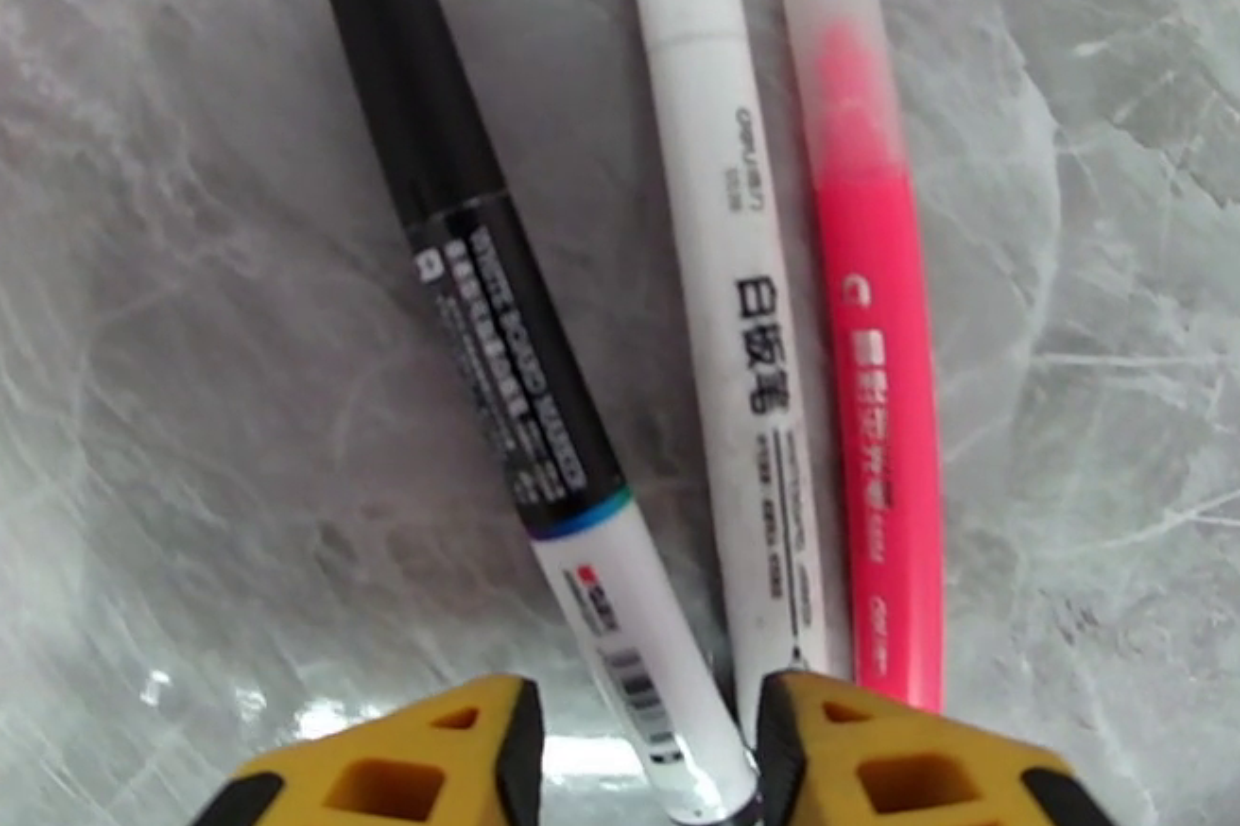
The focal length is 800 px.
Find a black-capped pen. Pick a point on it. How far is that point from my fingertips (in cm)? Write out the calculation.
Where the fingertips would meet: pixel (677, 703), depth ≈ 9.0 cm
Black-capped pen: pixel (486, 305), depth ≈ 9.7 cm
Forward = object depth - fingertip depth = 9.7 - 9.0 = 0.7 cm
Right of the fingertips ≈ -2.4 cm
Down from the fingertips ≈ -5.0 cm
Distance = sqrt(forward^2 + right^2 + down^2) = sqrt(0.7^2 + (-2.4)^2 + (-5.0)^2) = 5.6 cm
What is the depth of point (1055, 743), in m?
0.142
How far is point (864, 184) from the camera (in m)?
0.111
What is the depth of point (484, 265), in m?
0.097
